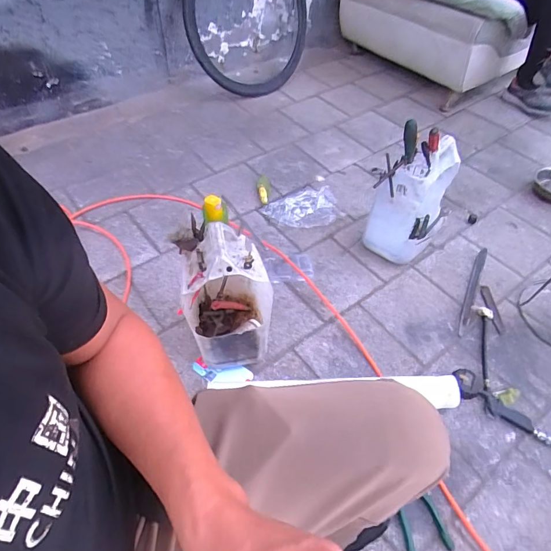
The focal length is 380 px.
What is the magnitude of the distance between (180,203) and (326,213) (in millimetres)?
507

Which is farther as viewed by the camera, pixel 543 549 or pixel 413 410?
pixel 543 549

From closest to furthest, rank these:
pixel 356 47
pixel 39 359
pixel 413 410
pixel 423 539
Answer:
pixel 39 359, pixel 413 410, pixel 423 539, pixel 356 47

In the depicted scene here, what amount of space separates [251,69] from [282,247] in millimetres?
1194

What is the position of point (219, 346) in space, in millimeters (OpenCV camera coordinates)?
(-130, 164, 880)

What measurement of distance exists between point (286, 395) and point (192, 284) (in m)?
0.44

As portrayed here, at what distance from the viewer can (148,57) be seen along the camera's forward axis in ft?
5.32

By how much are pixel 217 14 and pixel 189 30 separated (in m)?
0.21

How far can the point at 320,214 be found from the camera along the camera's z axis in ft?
4.42

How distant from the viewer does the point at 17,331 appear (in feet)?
0.68

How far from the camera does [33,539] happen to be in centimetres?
21.1

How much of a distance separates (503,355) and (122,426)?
100.9 cm

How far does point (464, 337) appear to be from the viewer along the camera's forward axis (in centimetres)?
105.8

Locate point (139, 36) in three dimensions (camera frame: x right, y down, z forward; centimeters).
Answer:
(-55.0, -96.0, 154.3)

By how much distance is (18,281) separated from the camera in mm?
214

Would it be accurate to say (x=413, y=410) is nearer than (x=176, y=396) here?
No

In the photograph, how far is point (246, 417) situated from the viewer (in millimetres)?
418

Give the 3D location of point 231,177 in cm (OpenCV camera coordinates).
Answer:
(-16.9, -36.8, 145.8)

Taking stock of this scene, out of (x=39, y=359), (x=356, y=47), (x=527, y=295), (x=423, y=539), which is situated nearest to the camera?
(x=39, y=359)

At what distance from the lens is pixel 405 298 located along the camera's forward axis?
114.0 cm

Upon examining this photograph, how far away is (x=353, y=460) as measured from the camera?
40.1cm

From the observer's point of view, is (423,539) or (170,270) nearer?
(423,539)

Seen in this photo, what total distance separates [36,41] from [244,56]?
94.6 cm
